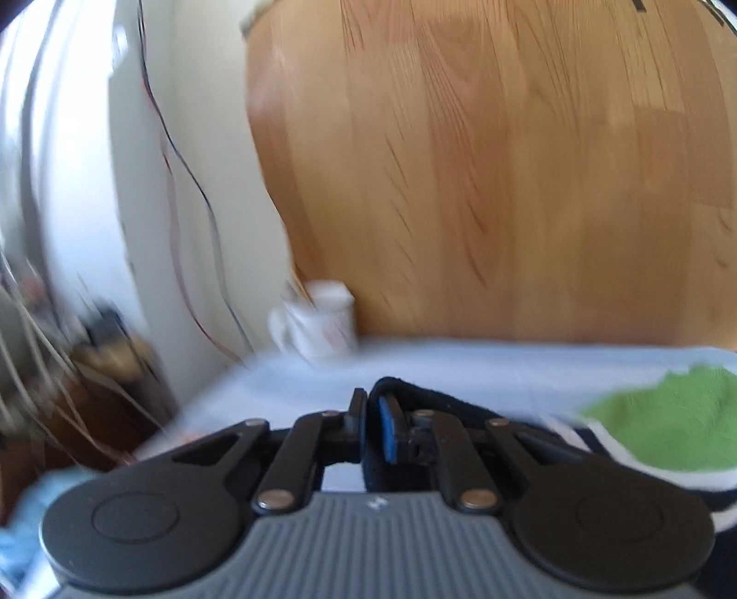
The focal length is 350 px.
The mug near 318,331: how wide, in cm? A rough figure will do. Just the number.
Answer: 12
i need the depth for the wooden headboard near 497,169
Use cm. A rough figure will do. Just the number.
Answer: 37
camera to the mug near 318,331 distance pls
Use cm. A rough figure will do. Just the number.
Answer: 43
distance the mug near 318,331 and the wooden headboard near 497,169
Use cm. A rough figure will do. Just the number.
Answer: 30
